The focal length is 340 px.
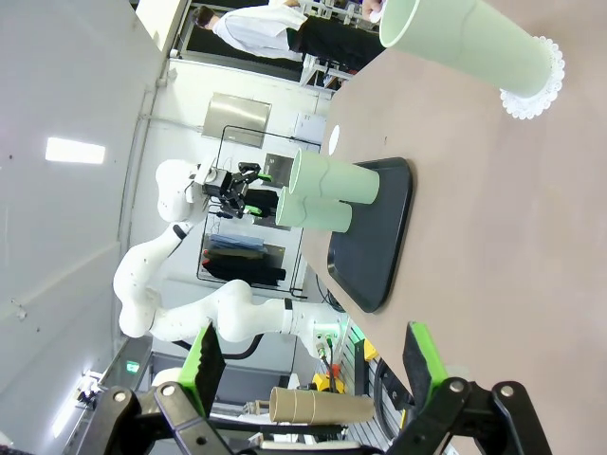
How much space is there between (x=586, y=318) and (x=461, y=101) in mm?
318

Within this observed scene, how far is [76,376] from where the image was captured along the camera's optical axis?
2867 millimetres

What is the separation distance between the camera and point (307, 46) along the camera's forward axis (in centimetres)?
225.5

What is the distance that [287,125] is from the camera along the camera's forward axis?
4.298 meters

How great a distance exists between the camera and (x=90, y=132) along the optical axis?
2.636 m

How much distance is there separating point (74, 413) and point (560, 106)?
13.148 ft

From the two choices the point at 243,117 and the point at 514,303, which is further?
the point at 243,117

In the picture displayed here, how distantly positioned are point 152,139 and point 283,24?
276.3cm

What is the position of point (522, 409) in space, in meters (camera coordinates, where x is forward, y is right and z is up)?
(0.077, 0.061, -0.049)

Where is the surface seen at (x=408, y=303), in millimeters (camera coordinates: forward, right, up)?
(467, 141, -94)

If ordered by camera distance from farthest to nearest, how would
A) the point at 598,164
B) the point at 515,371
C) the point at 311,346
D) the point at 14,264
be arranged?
the point at 14,264 → the point at 311,346 → the point at 515,371 → the point at 598,164

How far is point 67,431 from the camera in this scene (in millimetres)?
2426

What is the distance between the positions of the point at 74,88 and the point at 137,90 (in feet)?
4.503

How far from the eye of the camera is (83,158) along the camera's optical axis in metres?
2.631

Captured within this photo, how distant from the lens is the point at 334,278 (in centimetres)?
75.8

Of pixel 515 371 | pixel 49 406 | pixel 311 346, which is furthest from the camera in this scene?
pixel 49 406

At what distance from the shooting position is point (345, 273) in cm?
72.0

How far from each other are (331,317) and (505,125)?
2.772ft

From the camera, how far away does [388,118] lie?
645 mm

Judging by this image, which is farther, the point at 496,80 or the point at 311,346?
the point at 311,346

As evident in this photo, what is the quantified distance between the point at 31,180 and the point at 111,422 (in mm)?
2691

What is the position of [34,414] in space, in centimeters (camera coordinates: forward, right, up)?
(195.3, -232.0, -150.3)
